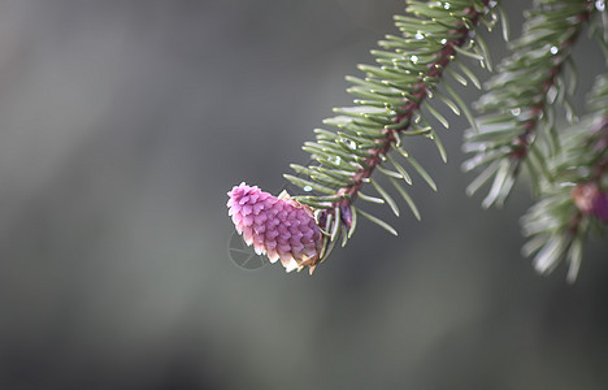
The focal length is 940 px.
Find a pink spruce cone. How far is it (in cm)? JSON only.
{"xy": [276, 226], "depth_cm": 20.4}
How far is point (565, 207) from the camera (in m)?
0.210
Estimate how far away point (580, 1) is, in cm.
21.4
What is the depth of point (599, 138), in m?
0.207
